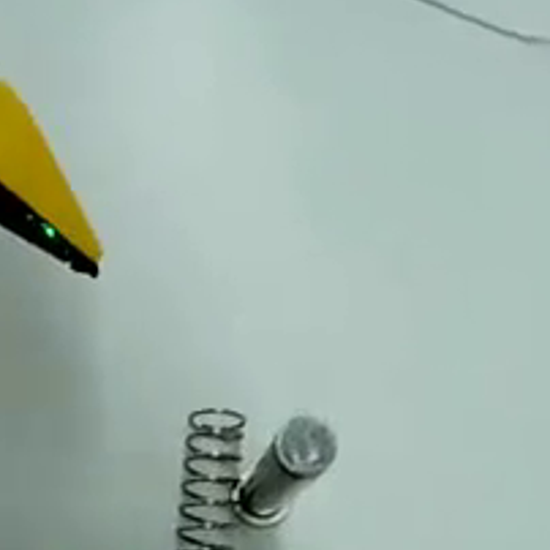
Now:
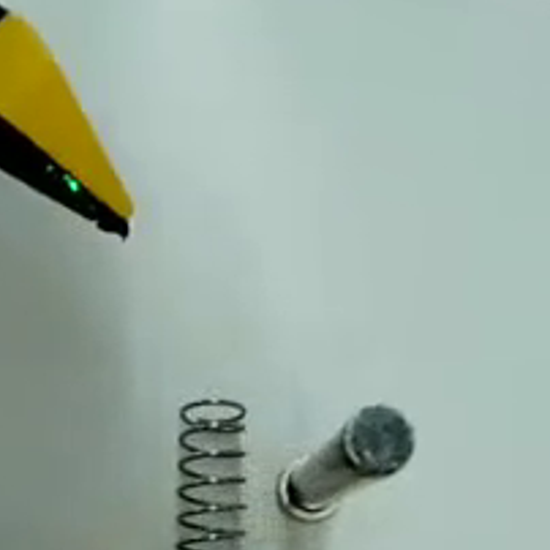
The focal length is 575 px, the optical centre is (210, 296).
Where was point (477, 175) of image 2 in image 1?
[428, 212]
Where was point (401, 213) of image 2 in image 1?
[354, 249]
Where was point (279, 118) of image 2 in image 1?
[242, 161]
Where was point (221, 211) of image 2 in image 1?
[187, 248]
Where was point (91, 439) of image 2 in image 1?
[66, 456]
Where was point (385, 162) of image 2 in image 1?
[340, 201]
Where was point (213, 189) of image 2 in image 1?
[180, 227]
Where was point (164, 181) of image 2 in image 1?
[135, 219]
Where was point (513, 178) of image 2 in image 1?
[463, 214]
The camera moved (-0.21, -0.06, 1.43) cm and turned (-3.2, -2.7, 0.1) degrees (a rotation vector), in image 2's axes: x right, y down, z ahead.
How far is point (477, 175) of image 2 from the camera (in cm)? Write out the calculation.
In image 1: (428, 212)
Lens distortion: too large to triangulate
Estimated depth ≈ 18.0 cm
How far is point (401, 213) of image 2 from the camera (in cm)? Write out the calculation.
In image 1: (354, 249)
Lens distortion: too large to triangulate
Estimated depth ≈ 17.2 cm
